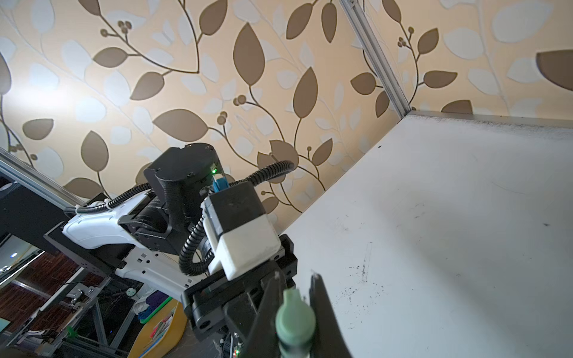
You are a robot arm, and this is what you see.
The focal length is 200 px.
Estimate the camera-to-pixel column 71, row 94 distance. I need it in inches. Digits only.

21.9

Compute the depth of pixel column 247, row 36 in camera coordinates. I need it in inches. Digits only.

23.6

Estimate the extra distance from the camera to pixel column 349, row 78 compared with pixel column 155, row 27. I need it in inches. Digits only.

5.9

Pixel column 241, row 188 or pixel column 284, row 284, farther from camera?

pixel column 284, row 284

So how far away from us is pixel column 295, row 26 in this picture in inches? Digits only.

24.3

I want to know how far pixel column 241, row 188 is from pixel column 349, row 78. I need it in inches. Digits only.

27.3

